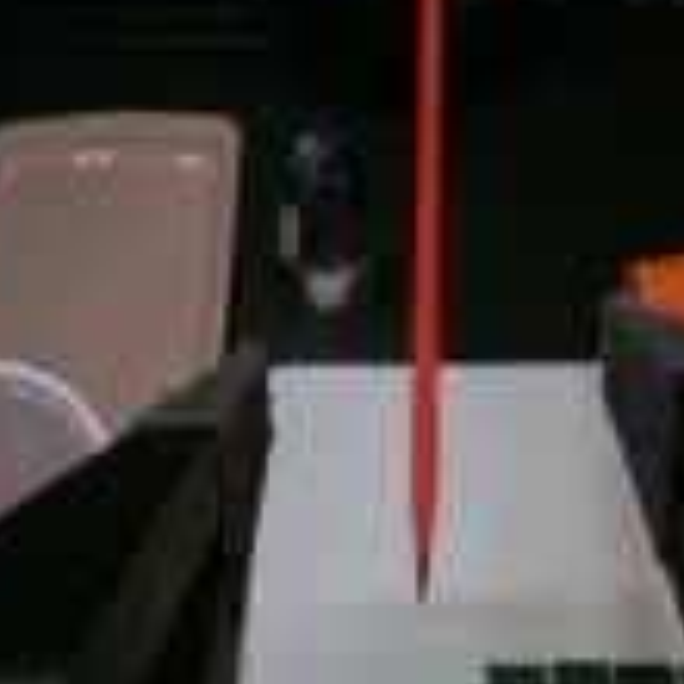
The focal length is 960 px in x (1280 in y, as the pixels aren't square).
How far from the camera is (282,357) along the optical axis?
1.677ft

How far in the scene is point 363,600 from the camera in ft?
1.411

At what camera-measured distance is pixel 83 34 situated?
675 mm

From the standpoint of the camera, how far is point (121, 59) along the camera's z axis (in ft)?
2.196

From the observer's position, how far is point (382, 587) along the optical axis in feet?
1.419

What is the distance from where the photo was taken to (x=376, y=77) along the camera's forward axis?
2.076ft
